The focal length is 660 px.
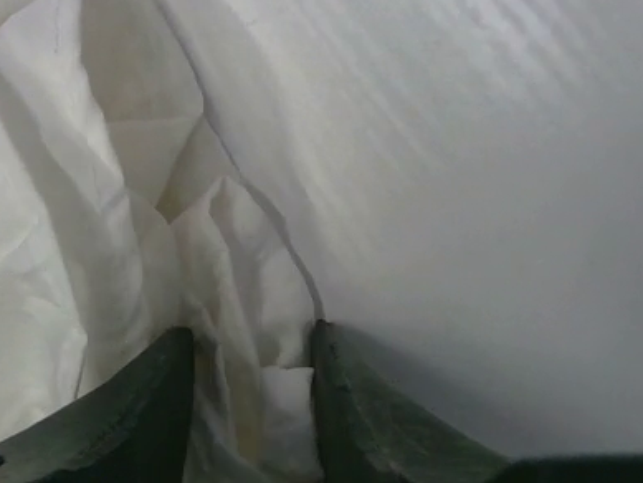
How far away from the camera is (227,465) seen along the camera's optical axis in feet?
0.433

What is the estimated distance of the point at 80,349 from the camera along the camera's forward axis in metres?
0.130

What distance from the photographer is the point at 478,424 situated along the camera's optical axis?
0.442 ft

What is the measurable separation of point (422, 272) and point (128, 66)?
7.6 cm

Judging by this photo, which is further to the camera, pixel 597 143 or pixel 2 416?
pixel 2 416

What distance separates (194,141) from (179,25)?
27mm

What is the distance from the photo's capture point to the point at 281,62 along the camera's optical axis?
140 millimetres

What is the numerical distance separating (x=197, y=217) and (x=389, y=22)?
5.5cm

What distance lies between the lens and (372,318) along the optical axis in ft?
0.458

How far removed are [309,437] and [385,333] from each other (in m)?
0.027

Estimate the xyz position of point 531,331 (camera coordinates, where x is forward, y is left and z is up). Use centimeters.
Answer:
(12.8, -4.0, -1.7)

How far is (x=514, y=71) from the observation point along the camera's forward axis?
0.122m

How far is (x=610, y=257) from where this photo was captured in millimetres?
120

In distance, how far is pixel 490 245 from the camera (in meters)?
0.128

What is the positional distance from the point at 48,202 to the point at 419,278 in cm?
7.7

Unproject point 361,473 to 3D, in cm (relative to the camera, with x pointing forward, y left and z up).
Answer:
(7.0, -0.4, -2.5)

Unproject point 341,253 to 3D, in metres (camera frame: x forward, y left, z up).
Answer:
(0.140, -0.004, -0.002)

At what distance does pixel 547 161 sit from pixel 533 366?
0.128 ft

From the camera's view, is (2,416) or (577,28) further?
(2,416)

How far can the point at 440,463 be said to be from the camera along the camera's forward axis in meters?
0.075
